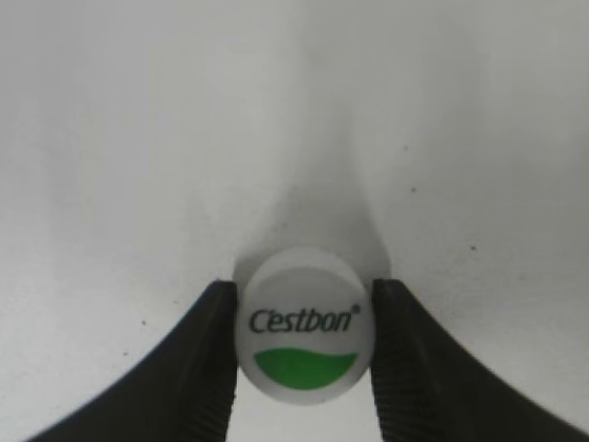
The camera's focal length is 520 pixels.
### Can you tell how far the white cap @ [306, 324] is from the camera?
Depth: 10.8 cm.

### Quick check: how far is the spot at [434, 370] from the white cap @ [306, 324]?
3.3 cm

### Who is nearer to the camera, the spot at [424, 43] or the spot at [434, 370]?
The spot at [434, 370] is nearer the lens.

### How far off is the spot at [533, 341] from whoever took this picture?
About 13.5 cm.

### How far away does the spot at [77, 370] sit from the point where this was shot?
15.2 cm or so.

